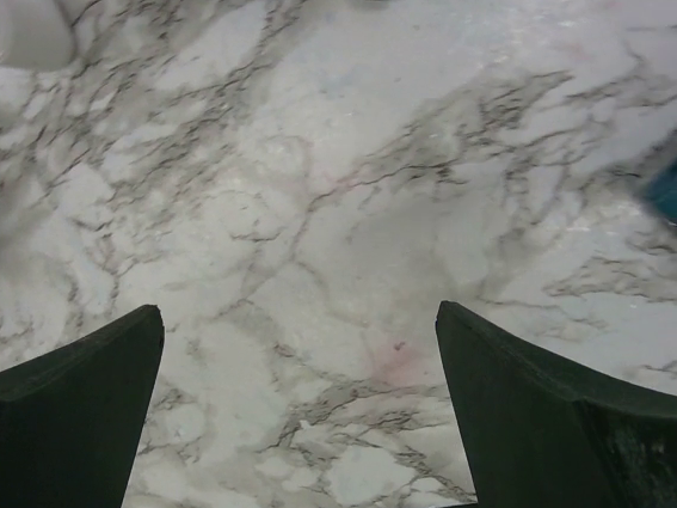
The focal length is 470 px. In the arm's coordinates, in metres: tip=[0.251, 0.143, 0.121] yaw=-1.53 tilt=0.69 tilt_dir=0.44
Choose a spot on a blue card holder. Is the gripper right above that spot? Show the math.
Blue card holder: pixel (670, 194)
Where the gripper would land: (368, 244)
Gap right in the picture ~ 0.127 m
Gap up in the picture ~ 0.032 m
Picture right, in the arm's axes = (cos(yaw), sin(yaw)) = (cos(-1.53), sin(-1.53)) = (0.041, -0.999)
Picture up, in the arm's axes = (-sin(yaw), cos(yaw)) = (0.999, 0.041)
Move = gap right * picture right + gap up * picture up = 0.127 * (0.041, -0.999) + 0.032 * (0.999, 0.041) = (0.037, -0.126) m
New position = tip + move = (0.251, 0.143) + (0.037, -0.126) = (0.288, 0.017) m
Distance to move = sqrt(0.037**2 + (-0.126)**2) = 0.131 m
Lined up (within 0.02 m)? 0.131 >= 0.02, so no
